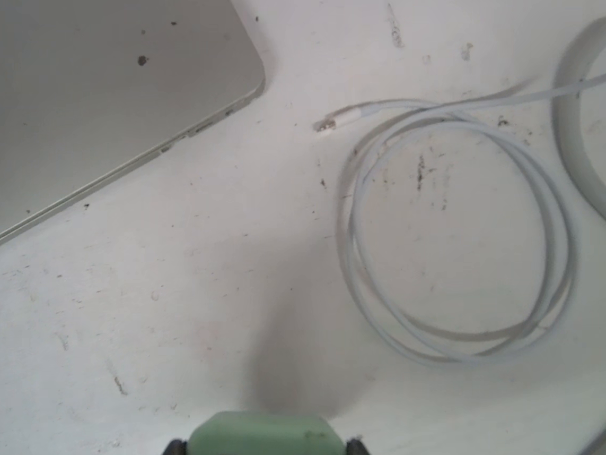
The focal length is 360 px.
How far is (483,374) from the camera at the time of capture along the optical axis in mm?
154

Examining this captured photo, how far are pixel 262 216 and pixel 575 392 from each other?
0.145 m

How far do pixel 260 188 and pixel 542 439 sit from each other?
0.150m

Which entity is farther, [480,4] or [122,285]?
[480,4]

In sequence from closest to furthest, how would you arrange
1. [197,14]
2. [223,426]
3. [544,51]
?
1. [223,426]
2. [197,14]
3. [544,51]

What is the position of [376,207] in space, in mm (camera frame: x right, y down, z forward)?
(31, -8, 164)

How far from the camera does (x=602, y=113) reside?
17.6 centimetres

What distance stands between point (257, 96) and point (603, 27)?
15.6 cm

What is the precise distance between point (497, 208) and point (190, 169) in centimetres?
13.6

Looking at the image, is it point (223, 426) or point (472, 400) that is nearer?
point (223, 426)

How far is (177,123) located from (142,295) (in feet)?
0.235

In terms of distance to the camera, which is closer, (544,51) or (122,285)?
(122,285)

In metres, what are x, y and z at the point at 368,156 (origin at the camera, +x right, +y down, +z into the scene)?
(0.028, -0.029, 0.167)

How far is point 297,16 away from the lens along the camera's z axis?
17.7cm

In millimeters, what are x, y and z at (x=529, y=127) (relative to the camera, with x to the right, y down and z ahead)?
(98, -40, 175)

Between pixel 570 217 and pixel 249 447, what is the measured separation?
0.160 m

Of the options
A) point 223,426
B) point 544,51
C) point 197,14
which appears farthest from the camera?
point 544,51

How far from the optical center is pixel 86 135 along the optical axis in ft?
0.487

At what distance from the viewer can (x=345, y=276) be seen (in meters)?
0.158

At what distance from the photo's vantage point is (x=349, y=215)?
16.2cm

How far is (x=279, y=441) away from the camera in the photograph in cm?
8.4

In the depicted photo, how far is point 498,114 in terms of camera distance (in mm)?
175

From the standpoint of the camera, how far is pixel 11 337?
14.1 centimetres
